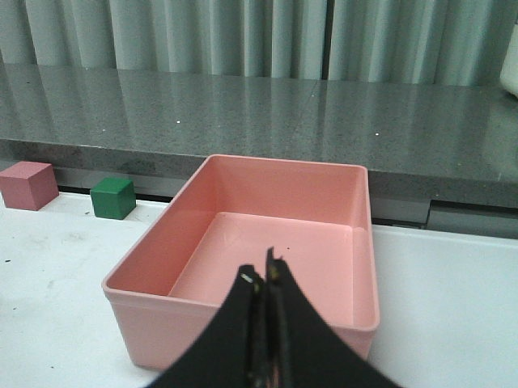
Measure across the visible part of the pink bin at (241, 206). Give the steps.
Real size ~ 24.8 cm
Edge pixels: (116, 266), (372, 252)
Size in the image = sqrt((372 - 116)**2 + (266 - 252)**2) = 256 px
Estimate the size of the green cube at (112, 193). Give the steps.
Real size ~ 6.7 cm
Edge pixels: (112, 178), (112, 218)
Size in the image = 218 - 178 = 40 px
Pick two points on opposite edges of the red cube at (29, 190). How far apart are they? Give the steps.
Real size ~ 8.3 cm
Edge pixels: (29, 162), (29, 209)
Size in the image = 209 - 162 = 47 px
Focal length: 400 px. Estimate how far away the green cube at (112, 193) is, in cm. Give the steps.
Depth = focal length * real size / size in the image = 400 * 6.7 / 40 = 67.0 cm
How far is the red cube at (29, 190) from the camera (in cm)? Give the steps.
Depth = focal length * real size / size in the image = 400 * 8.3 / 47 = 70.6 cm
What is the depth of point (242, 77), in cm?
118.9
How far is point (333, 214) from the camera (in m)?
0.612
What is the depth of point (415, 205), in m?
0.610
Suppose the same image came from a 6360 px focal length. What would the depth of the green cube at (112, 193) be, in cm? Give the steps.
Depth = focal length * real size / size in the image = 6360 * 6.7 / 40 = 1065.3 cm
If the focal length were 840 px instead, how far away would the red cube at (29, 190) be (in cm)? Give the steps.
Depth = focal length * real size / size in the image = 840 * 8.3 / 47 = 148.3 cm
